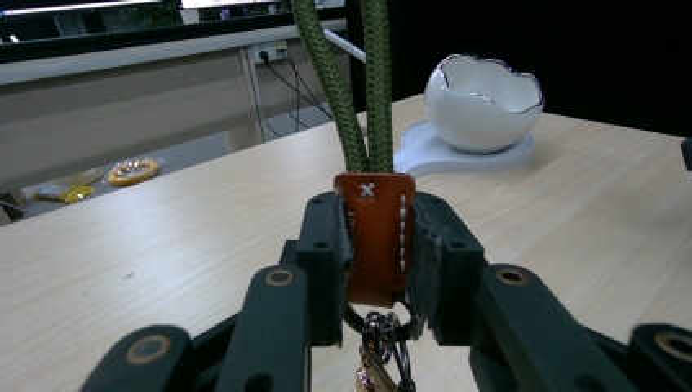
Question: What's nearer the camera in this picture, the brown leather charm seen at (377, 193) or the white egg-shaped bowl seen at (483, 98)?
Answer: The brown leather charm

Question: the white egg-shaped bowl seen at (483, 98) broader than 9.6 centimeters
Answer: Yes

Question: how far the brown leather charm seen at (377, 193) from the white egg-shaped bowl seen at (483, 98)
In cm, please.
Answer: Approximately 32.3 centimeters

